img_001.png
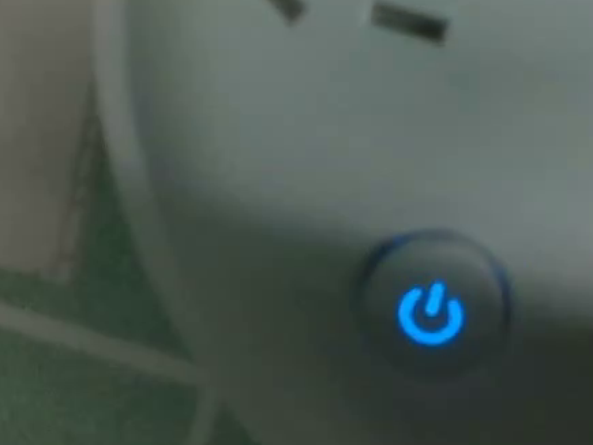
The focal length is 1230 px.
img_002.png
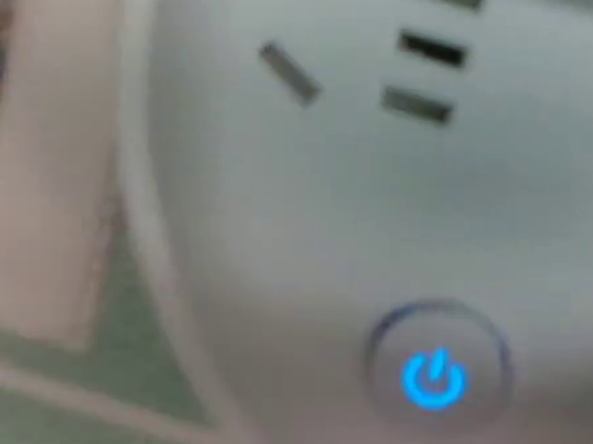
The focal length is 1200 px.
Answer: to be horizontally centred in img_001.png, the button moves left.
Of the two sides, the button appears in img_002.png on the right.
